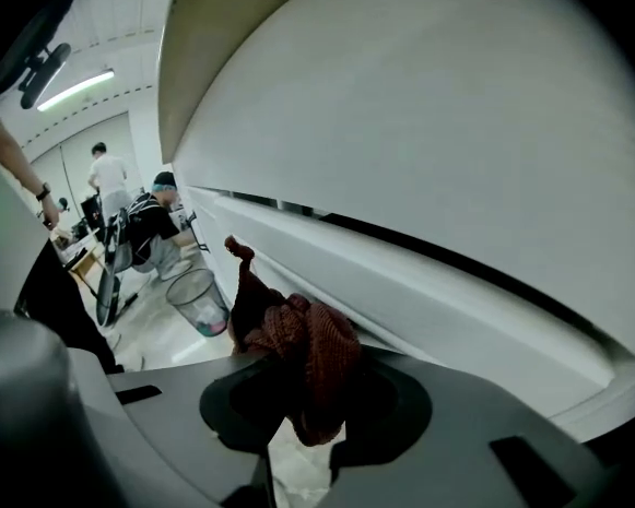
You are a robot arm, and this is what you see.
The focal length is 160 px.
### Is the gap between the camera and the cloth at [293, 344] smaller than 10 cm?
yes

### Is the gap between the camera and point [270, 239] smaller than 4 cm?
no

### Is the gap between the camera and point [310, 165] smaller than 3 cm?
no

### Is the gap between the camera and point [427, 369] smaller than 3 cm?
no

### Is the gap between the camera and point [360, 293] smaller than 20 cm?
yes

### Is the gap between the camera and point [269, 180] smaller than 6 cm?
no

